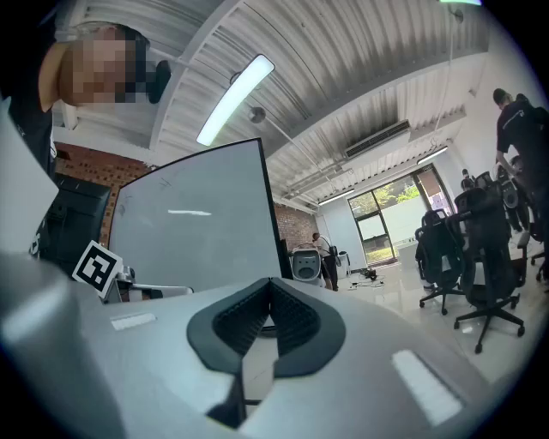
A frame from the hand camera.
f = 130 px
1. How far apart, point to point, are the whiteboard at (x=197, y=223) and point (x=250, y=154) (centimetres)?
39.5 cm
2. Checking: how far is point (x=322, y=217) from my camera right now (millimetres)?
4083 mm
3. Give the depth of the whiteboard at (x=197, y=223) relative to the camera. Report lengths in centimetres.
50.3 cm
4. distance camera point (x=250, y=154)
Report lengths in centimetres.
58.0 cm
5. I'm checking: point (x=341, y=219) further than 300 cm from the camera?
yep
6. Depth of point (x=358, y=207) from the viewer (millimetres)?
3515 mm
